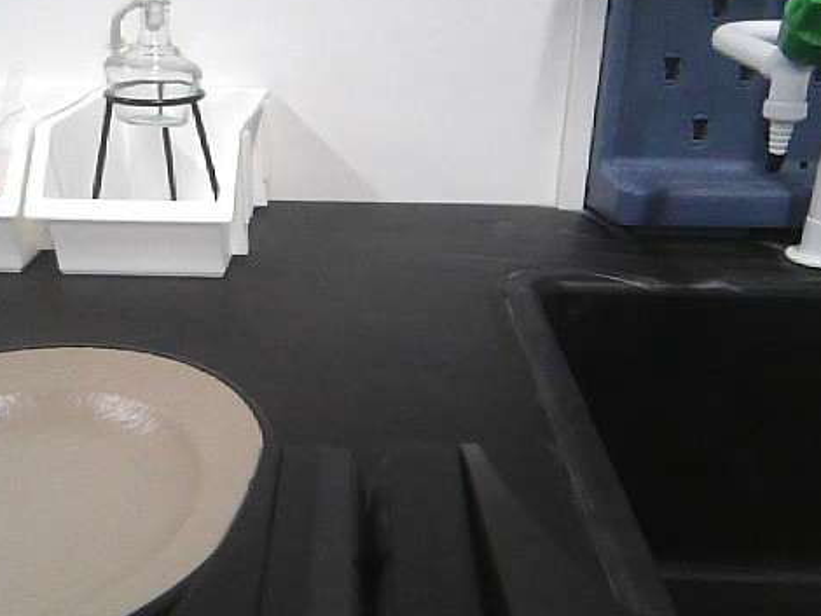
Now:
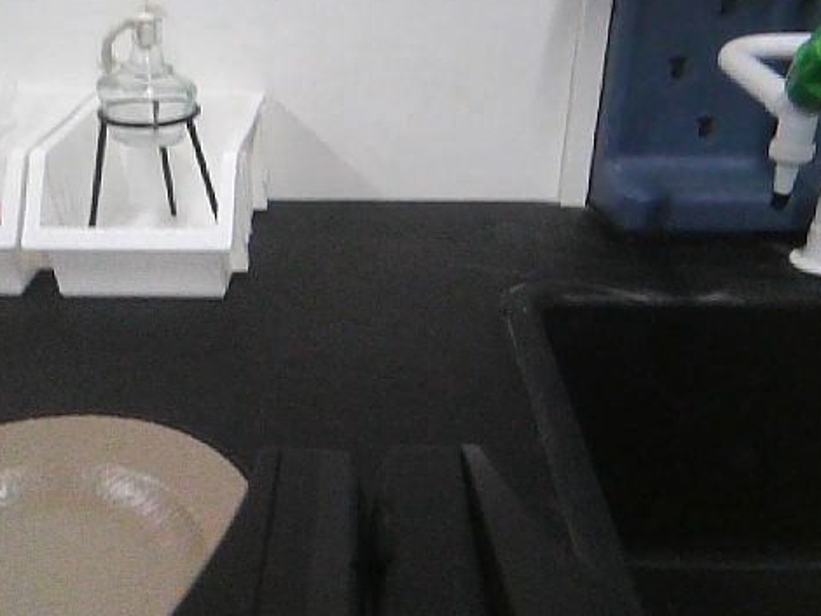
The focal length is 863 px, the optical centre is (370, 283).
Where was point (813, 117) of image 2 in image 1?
[805, 73]
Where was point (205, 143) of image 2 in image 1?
[208, 127]
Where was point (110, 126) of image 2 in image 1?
[116, 104]
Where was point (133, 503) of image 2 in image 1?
[127, 427]
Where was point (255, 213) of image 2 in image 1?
[256, 208]
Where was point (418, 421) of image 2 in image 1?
[416, 379]
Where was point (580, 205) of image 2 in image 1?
[578, 208]
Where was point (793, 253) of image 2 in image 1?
[789, 249]
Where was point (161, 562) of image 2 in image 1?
[154, 476]
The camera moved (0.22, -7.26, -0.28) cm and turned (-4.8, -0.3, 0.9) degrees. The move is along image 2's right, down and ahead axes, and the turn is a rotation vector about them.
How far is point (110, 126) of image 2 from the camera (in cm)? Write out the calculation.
In image 1: (116, 104)
Lens distortion: small
Corrected for the turn = (116, 104) rotated by (4.8, 0.3, -0.9) degrees = (112, 32)
Disparity in y = 32 - 126 = -94 px
Pixels from centre = 32 - 283 = -251 px
Depth = (focal length * move down - pixels from centre * move ahead) / disparity = (863 * (-7.26) - (-251) * (-0.28)) / (-94) = (-6265.38 - 70.28) / (-94) = -6335.66 / (-94) = 67.4 cm
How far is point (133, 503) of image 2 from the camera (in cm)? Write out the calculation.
In image 1: (127, 427)
Lens distortion: small
Corrected for the turn = (127, 427) rotated by (4.8, 0.3, -0.9) degrees = (136, 357)
Disparity in y = 357 - 503 = -146 px
Pixels from centre = 357 - 283 = 74 px
Depth = (focal length * move down - pixels from centre * move ahead) / disparity = (863 * (-7.26) - 74 * (-0.28)) / (-146) = (-6265.38 - (-20.72)) / (-146) = -6244.66 / (-146) = 42.8 cm
